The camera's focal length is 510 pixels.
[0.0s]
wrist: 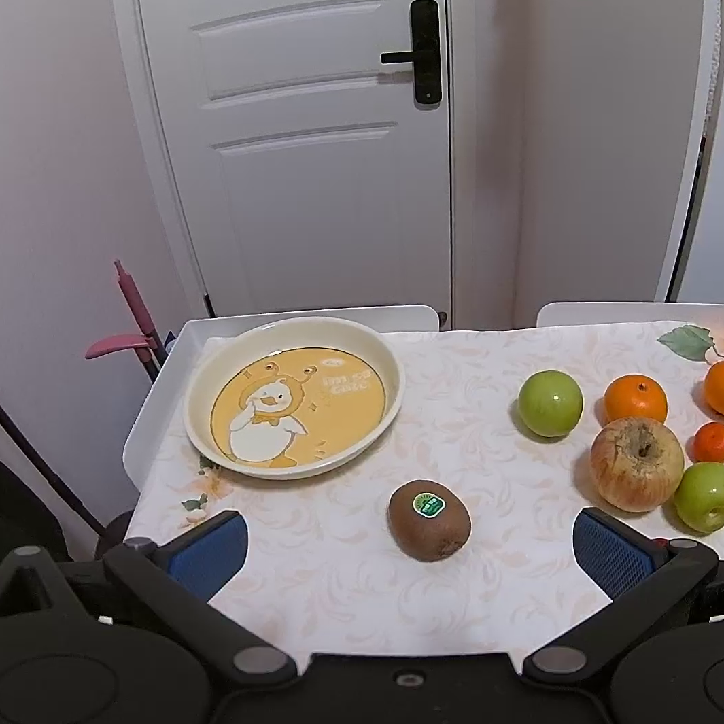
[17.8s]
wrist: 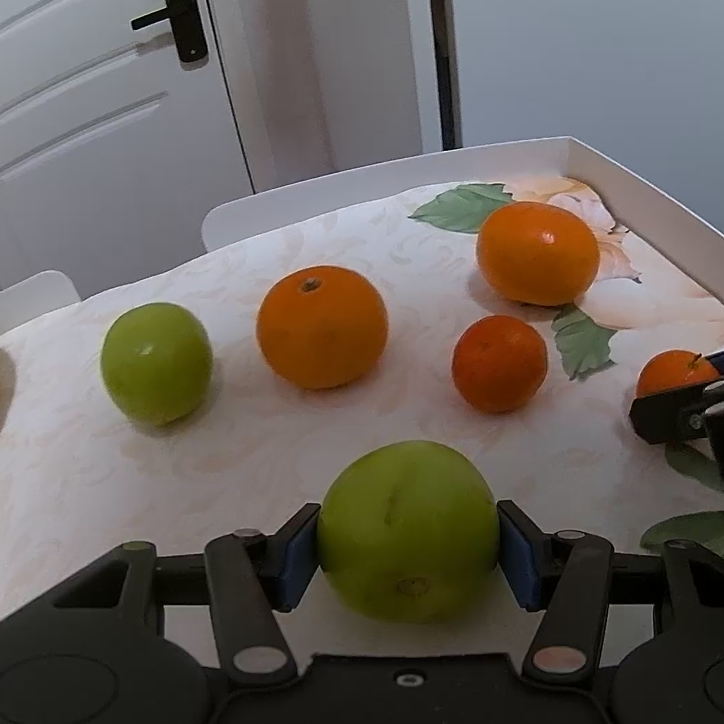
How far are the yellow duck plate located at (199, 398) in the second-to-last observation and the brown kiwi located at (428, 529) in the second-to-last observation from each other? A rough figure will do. Taking depth into account, the yellow duck plate located at (199, 398) in the second-to-last observation and the brown kiwi located at (428, 529) in the second-to-last observation are 25 centimetres apart.
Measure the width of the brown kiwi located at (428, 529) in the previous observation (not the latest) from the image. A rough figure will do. The estimated width of the brown kiwi located at (428, 529) in the previous observation (not the latest) is 5 centimetres.
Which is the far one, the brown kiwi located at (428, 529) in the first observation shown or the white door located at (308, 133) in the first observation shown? Of the brown kiwi located at (428, 529) in the first observation shown and the white door located at (308, 133) in the first observation shown, the more remote from the camera is the white door.
